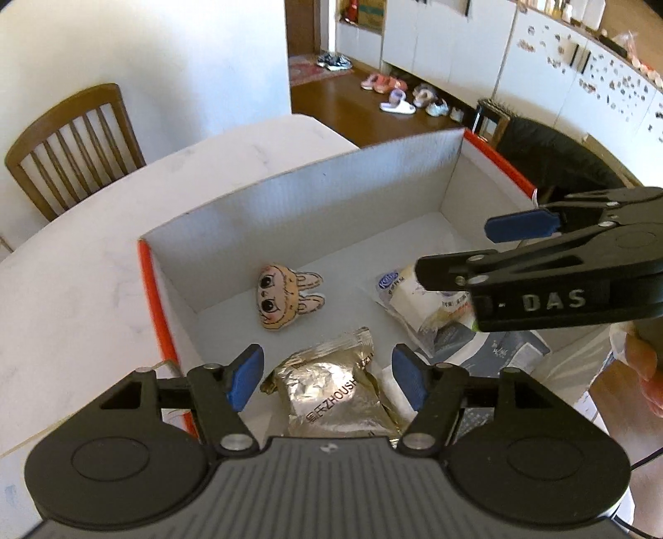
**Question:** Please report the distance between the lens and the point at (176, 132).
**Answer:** Approx. 36.3 inches

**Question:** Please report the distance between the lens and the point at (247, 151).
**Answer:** Approx. 15.0 inches

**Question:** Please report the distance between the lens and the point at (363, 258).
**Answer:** Approx. 11.4 inches

